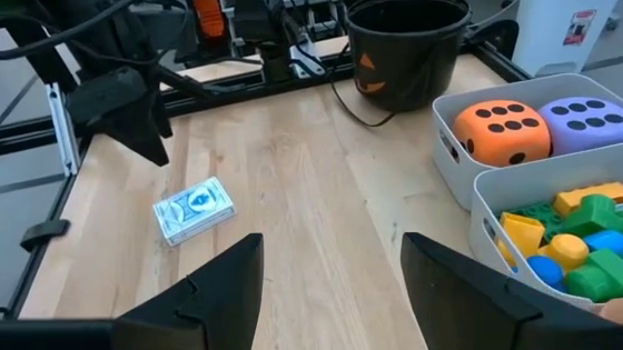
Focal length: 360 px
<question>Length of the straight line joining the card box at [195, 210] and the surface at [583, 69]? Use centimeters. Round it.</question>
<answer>They're about 248 cm apart.</answer>
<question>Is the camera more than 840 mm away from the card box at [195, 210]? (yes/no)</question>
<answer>No</answer>
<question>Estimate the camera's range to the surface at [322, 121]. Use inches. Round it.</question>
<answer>About 23 in.</answer>
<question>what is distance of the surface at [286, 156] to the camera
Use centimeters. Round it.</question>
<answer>That's 54 cm.</answer>
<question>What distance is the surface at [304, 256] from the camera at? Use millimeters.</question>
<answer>403 mm.</answer>
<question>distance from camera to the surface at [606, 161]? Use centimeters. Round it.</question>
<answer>Somewhere near 37 cm.</answer>
